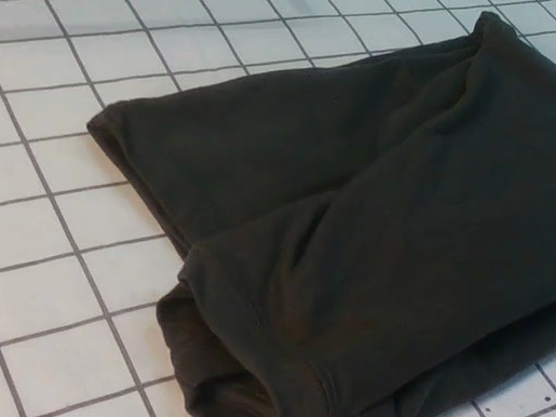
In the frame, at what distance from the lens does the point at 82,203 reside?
49.6 cm

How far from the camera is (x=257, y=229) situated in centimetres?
46.5

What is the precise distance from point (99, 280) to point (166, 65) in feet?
0.56

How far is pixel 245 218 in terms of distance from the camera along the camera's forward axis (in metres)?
0.50

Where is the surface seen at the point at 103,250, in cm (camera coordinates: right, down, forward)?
(-8.1, 1.9, 47.7)

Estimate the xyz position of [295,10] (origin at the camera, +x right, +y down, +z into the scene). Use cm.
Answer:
(1.1, -13.4, 66.0)

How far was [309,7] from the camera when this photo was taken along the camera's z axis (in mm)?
666

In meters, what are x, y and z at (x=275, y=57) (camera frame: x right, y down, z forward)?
(-0.001, -0.095, 0.615)

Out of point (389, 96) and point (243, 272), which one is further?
point (389, 96)

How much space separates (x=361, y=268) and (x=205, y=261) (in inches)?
2.85

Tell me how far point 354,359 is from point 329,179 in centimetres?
14.3

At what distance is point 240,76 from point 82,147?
11.6 cm

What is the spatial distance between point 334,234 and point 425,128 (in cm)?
10.5

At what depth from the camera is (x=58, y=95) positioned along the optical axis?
0.55m

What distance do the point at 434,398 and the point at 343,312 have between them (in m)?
0.06

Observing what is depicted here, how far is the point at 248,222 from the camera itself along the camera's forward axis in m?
0.47

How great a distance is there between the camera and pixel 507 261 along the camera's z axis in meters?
0.47

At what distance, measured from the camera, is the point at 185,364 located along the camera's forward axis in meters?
0.43

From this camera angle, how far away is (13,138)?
20.38 inches

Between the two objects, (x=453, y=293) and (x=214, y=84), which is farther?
(x=214, y=84)

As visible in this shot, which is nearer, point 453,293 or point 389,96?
point 453,293
